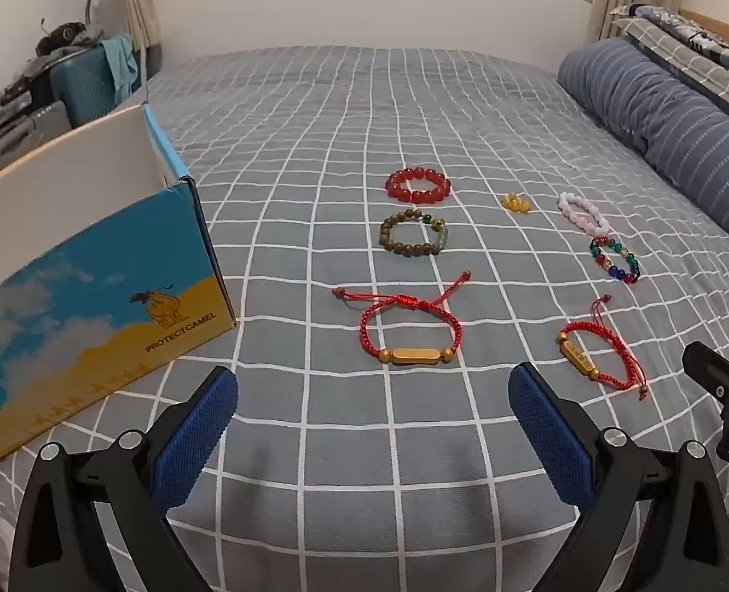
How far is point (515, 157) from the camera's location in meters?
0.449

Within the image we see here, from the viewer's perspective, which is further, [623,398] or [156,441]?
[623,398]

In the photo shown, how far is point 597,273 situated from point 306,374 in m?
0.273

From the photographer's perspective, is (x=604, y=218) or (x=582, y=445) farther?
(x=604, y=218)

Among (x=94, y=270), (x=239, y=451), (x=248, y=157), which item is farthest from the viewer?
(x=248, y=157)

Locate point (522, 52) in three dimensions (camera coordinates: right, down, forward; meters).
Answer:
(0.579, -0.887, 0.892)

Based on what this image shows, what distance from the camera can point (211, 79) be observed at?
2.580 feet

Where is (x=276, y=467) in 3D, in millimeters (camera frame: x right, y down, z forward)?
(-48, 92, 160)

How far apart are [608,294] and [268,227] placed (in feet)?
1.041

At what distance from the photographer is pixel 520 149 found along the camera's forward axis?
487mm

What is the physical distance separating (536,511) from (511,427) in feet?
0.179

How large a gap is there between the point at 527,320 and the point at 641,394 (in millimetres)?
111

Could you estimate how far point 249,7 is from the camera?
0.799 meters

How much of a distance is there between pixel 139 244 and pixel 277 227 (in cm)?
16.1

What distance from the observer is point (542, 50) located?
87.0 centimetres

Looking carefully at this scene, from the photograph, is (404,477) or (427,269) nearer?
(404,477)

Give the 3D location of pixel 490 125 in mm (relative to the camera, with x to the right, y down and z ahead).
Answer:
(249, -336, 570)

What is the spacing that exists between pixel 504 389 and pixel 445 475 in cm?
6.7

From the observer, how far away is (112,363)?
0.165 meters

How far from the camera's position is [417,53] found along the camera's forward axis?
2.876 feet

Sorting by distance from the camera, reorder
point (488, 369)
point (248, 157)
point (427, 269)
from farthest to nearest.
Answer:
point (248, 157) → point (427, 269) → point (488, 369)

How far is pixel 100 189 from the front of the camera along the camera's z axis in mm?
269

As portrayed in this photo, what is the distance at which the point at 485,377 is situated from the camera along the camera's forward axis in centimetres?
19.8
